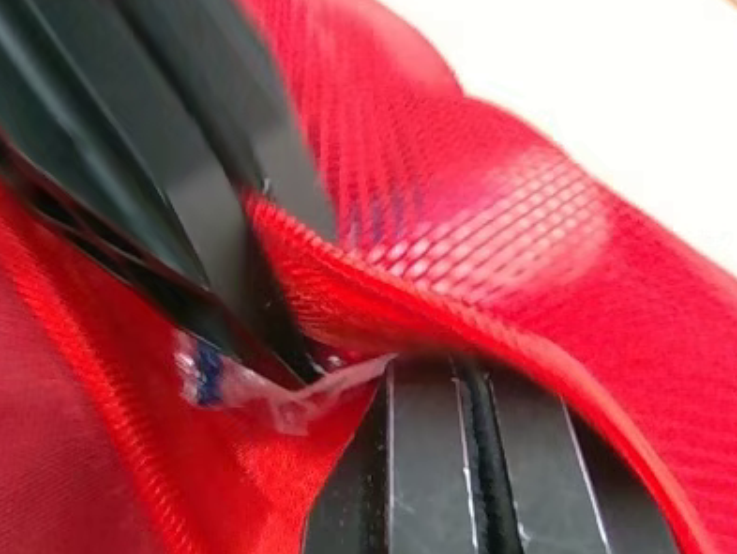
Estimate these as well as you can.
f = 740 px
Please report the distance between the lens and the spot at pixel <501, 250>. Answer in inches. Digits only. 4
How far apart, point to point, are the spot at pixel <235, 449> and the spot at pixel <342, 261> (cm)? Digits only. 5
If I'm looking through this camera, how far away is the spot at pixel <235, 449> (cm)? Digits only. 12
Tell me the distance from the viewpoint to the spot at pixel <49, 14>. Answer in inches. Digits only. 4
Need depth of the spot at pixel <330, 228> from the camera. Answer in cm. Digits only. 10
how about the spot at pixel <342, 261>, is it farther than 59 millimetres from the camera yes
